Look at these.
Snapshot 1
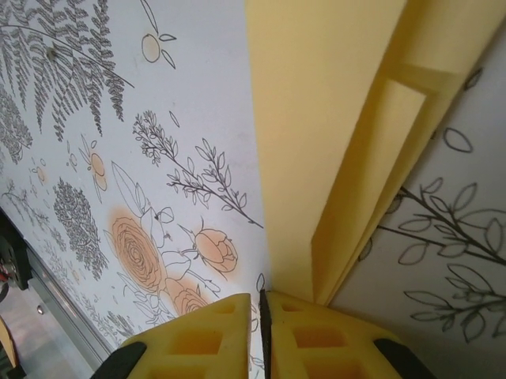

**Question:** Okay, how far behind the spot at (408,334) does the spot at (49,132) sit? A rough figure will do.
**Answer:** 91 mm

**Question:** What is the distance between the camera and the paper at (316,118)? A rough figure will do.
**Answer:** 65 mm

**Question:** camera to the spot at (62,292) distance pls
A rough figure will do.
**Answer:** 249 mm

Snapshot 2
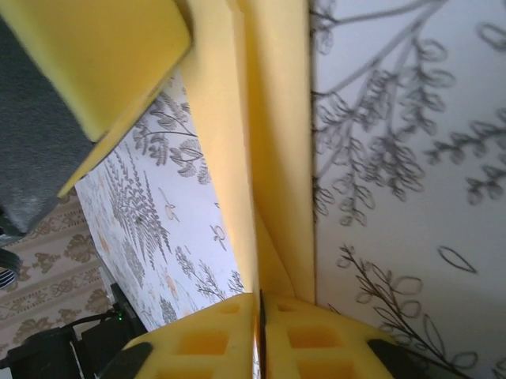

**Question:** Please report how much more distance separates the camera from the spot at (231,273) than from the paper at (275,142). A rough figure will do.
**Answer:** 47 mm

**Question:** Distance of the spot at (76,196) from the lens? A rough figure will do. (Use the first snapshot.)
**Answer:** 164 mm

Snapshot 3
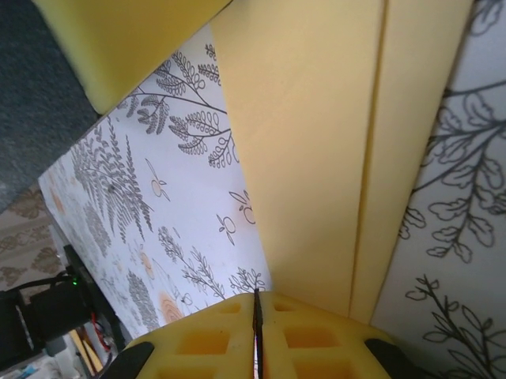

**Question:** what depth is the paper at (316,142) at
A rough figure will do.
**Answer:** 63 mm

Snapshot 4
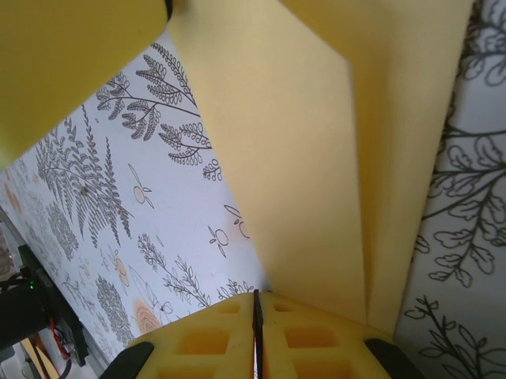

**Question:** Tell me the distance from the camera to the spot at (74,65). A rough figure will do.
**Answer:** 48 mm

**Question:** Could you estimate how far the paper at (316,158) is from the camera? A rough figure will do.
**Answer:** 62 mm

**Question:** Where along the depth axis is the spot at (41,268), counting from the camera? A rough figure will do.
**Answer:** 393 mm

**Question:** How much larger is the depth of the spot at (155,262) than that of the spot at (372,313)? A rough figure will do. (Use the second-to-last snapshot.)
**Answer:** 104 mm

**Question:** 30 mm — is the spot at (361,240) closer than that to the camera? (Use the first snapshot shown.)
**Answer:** Nope

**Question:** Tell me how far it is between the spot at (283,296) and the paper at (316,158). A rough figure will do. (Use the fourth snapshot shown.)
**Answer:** 43 mm

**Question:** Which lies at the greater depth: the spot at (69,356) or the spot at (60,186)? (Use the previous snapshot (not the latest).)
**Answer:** The spot at (69,356)

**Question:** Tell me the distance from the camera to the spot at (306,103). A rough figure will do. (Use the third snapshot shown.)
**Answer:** 62 mm

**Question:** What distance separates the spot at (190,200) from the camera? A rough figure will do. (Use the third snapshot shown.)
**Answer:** 114 mm

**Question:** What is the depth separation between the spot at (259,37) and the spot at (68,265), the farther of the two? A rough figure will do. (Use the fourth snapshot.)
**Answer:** 215 mm

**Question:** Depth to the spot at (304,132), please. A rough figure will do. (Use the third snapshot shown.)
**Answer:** 65 mm

